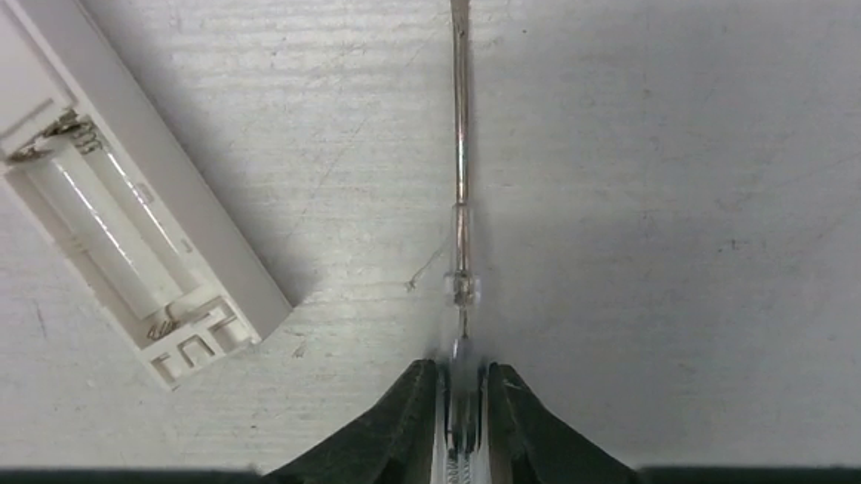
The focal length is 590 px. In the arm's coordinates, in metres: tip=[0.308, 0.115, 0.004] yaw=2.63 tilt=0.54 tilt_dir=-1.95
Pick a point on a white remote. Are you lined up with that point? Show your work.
White remote: pixel (126, 230)
Going straight down, the gripper lands at: (459, 373)
Offset right in the image ≈ -0.074 m
Offset up in the image ≈ 0.039 m
Image right, in the arm's axes = (cos(yaw), sin(yaw)) = (cos(2.63), sin(2.63)) = (-0.872, 0.490)
Image up, in the arm's axes = (-sin(yaw), cos(yaw)) = (-0.490, -0.872)
Move = offset right * image right + offset up * image up = -0.074 * (-0.872, 0.490) + 0.039 * (-0.490, -0.872) = (0.045, -0.070) m
Goal = tip + move = (0.308, 0.115) + (0.045, -0.070) = (0.353, 0.045) m
Length of the move = sqrt(0.045^2 + (-0.070)^2) = 0.083 m
Lined up (within 0.02 m)? 0.083 >= 0.02, so no
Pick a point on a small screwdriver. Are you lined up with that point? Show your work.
Small screwdriver: pixel (461, 141)
Going straight down, the gripper lands at: (459, 373)
Offset right in the image ≈ 0.001 m
Offset up in the image ≈ 0.058 m
Image right, in the arm's axes = (cos(yaw), sin(yaw)) = (cos(2.63), sin(2.63)) = (-0.872, 0.490)
Image up, in the arm's axes = (-sin(yaw), cos(yaw)) = (-0.490, -0.872)
Move = offset right * image right + offset up * image up = 0.001 * (-0.872, 0.490) + 0.058 * (-0.490, -0.872) = (-0.029, -0.050) m
Goal = tip + move = (0.308, 0.115) + (-0.029, -0.050) = (0.279, 0.065) m
Length of the move = sqrt((-0.029)^2 + (-0.050)^2) = 0.058 m
Lined up (within 0.02 m)? 0.058 >= 0.02, so no
